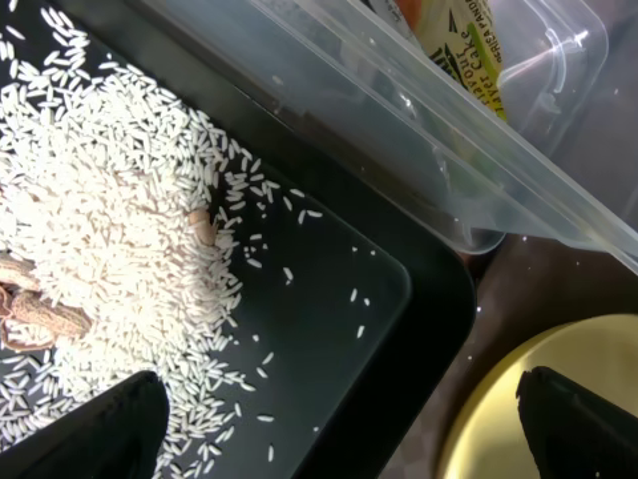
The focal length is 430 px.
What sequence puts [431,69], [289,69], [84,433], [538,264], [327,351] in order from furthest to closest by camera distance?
1. [538,264]
2. [327,351]
3. [289,69]
4. [431,69]
5. [84,433]

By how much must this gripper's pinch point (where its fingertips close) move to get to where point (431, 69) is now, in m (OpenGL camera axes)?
(0.022, 0.073, -0.002)

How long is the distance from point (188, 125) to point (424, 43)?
0.103 m

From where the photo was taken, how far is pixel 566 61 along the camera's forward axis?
0.699 ft

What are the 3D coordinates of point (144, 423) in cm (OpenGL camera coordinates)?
(-3.8, -4.0, -9.5)

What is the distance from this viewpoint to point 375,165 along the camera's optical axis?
19.2 centimetres

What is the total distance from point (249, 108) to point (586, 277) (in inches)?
7.75

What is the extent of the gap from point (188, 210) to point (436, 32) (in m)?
0.126

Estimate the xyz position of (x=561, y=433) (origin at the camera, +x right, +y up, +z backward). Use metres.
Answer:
(0.044, -0.035, -0.075)

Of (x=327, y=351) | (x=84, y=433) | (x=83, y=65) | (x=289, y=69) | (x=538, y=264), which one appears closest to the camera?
(x=84, y=433)

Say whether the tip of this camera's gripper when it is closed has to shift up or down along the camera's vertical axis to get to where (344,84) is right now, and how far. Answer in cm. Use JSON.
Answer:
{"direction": "up", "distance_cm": 8.3}

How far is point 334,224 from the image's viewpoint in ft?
0.647

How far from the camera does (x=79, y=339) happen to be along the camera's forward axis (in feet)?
0.576

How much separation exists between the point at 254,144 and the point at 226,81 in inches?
1.17

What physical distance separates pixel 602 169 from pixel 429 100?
11.2cm

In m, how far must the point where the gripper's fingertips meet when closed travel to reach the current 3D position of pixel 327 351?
0.106

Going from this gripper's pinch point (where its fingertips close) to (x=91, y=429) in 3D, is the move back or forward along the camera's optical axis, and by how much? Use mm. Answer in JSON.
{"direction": "back", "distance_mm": 19}

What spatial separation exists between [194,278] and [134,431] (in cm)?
9.8

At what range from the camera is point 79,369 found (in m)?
0.176

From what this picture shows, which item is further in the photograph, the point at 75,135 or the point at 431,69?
the point at 75,135

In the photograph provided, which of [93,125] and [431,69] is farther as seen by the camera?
[93,125]

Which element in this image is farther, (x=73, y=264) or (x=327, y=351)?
(x=327, y=351)

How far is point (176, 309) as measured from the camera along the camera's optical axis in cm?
18.3

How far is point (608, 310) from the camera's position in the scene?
0.233m

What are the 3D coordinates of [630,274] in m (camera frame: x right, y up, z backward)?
(0.177, -0.020, -0.235)

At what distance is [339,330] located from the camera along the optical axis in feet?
0.657

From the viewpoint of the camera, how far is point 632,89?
0.593 ft
